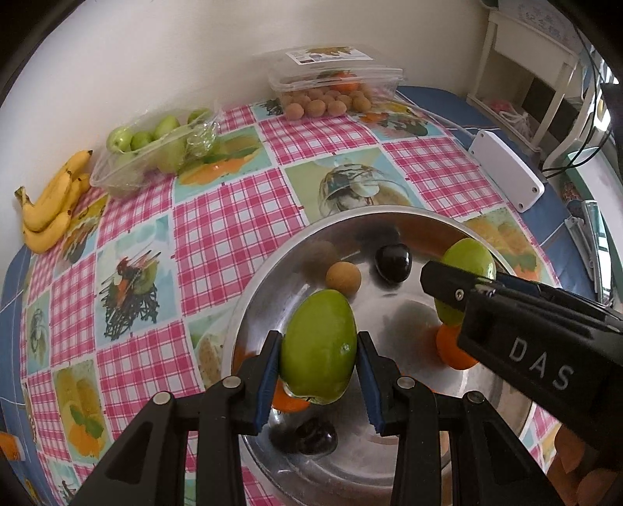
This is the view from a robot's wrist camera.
Question: With the gripper opened to 6.5 centimetres, will the dark plum at (393, 261) fit between the fingers? Yes or no?
Answer: Yes

Question: Depth estimate for the round metal bowl at (272, 273), please. Use cm. Just the number.
Answer: 15.3

Question: What is the direct line distance between the dark plum at (393, 261) and the checked fruit-print cloth at (217, 234) in cm? Just the number.
Answer: 15.3

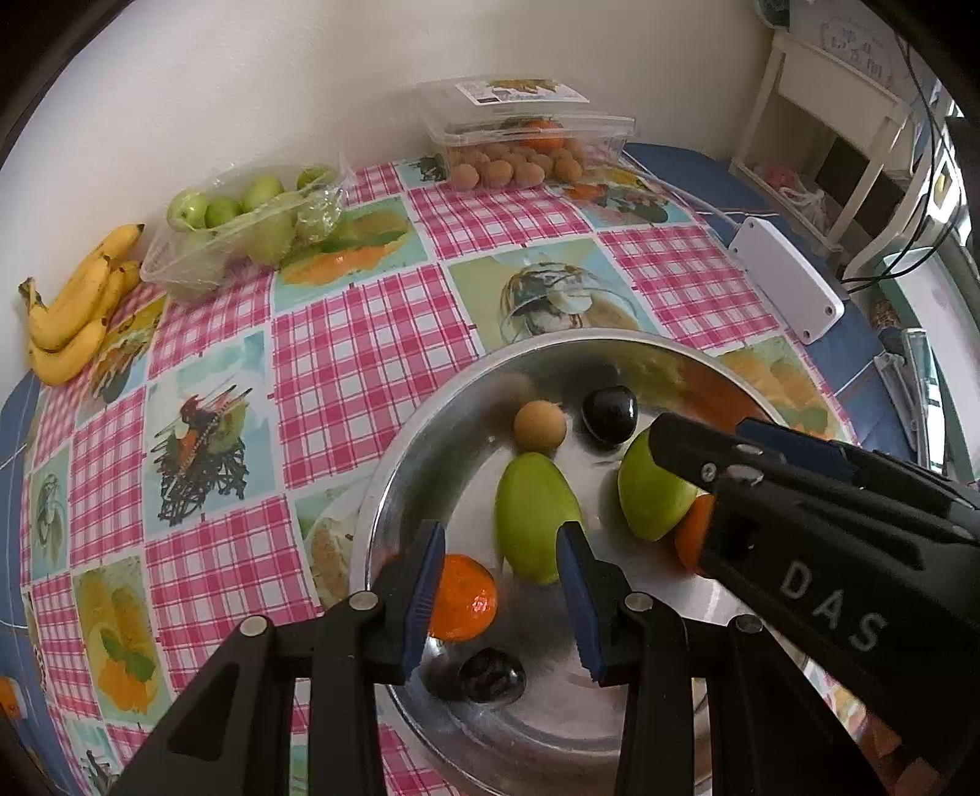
Question: With the gripper opened to 1.8 centimetres, will the shiny dark fruit at (610, 412) fit between the fingers? Yes or no?
Answer: No

Question: Depth estimate for the shiny dark fruit at (610, 412), please. Use cm. Just the number.
Answer: 17.8

Question: What is the direct line distance between the dark plum-ish fruit at (490, 677) and the shiny dark fruit at (610, 412) in cm? Just the number.
Answer: 13.2

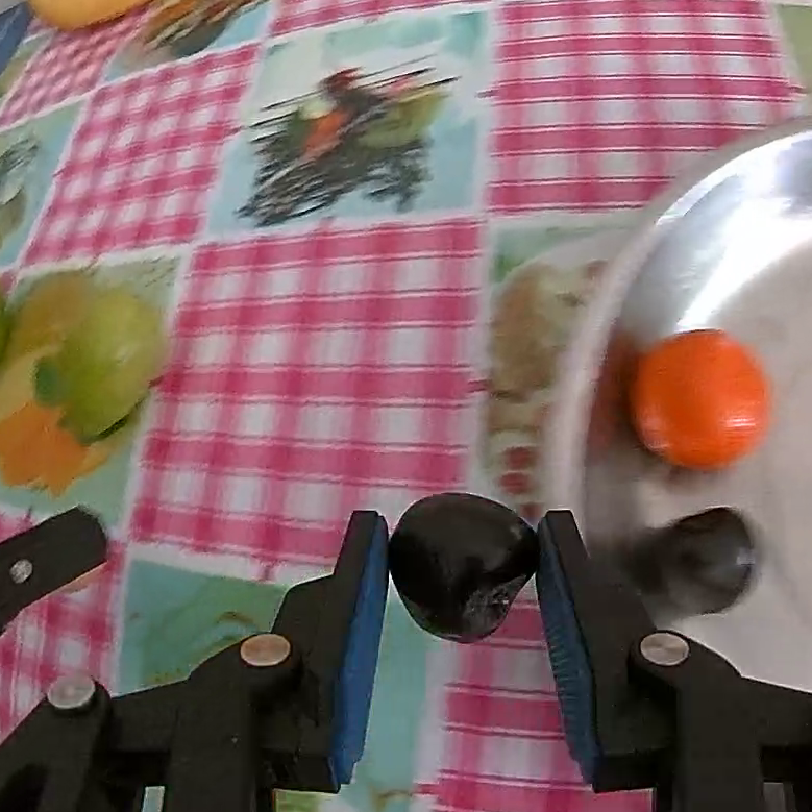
Question: Depth estimate for the dark plum at (461, 575), please. Use cm. Just the number.
Answer: 10.9

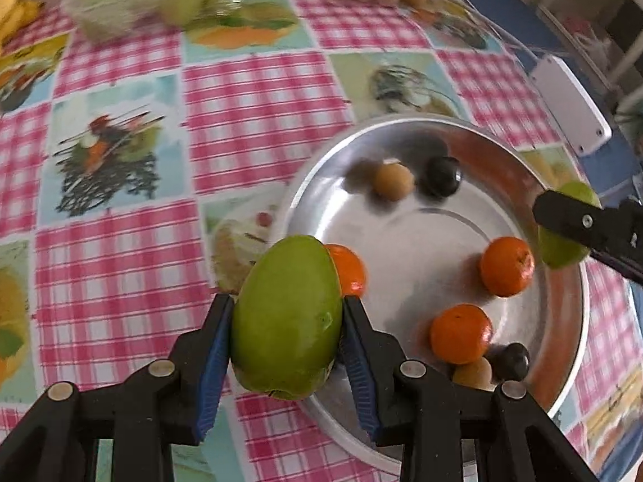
Question: Depth estimate for the pink checked tablecloth at (120, 267), please. Use cm. Just the number.
Answer: 19.9

